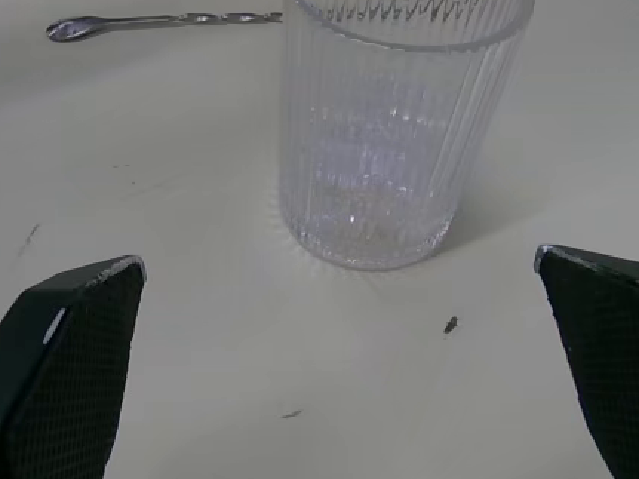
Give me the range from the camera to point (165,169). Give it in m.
approx. 0.237 m

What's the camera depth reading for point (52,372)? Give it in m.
approx. 0.064 m

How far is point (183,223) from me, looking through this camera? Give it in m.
approx. 0.222 m

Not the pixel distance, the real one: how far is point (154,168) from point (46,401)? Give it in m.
approx. 0.184 m

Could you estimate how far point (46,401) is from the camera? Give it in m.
approx. 0.063 m

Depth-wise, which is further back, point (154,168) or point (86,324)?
point (154,168)

